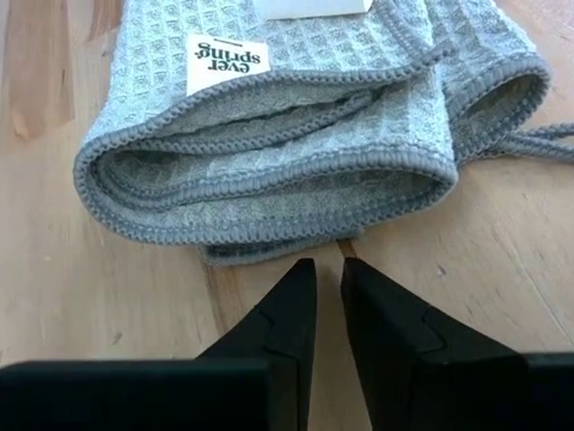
which is deeper the surface at (199, 139) or the surface at (384, 308) surface at (199, 139)
am i right that the surface at (128, 289) is further from camera than the surface at (250, 125) Yep
Distance of the surface at (431, 175) from the lens? Answer in centimetres. Number only. 8.6
Depth of the surface at (298, 158) from the viewer? Answer in centimetres. Number only. 9.4
Has the surface at (466, 117) got more than 4.4 cm of space between it and the camera? Yep
